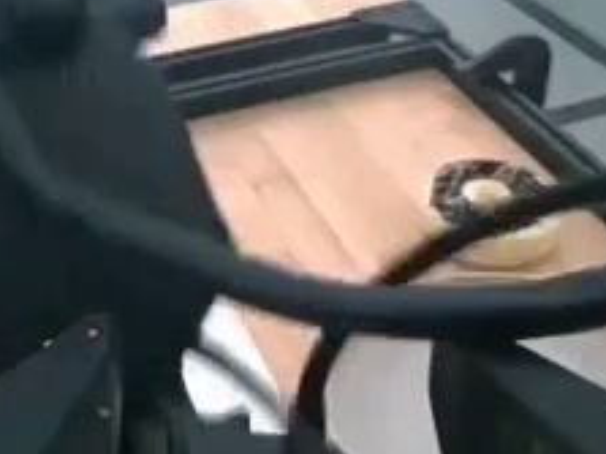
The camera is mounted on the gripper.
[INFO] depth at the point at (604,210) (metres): 0.59
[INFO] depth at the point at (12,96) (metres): 0.13
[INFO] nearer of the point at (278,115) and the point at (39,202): point at (39,202)
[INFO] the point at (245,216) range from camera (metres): 0.59
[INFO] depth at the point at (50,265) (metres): 0.13
